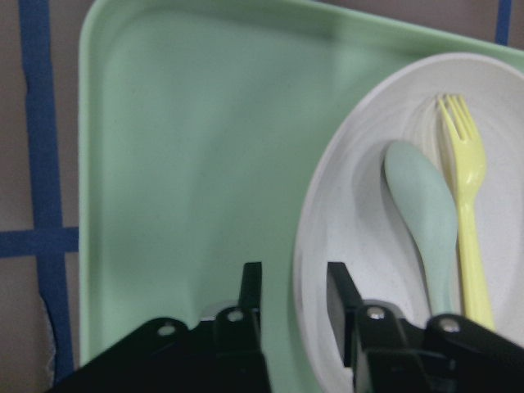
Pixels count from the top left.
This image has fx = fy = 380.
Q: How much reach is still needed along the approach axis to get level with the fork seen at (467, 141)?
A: 1.8 inches.
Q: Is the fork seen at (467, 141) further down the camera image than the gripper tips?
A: No.
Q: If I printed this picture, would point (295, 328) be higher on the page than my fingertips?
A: No.
